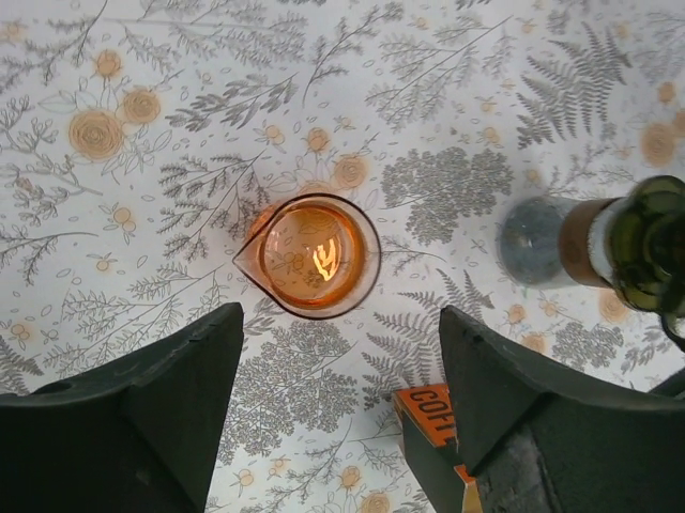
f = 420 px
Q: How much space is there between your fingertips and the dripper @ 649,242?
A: about 23.4 centimetres
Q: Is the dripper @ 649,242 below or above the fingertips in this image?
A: above
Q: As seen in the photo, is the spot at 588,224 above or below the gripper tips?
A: above
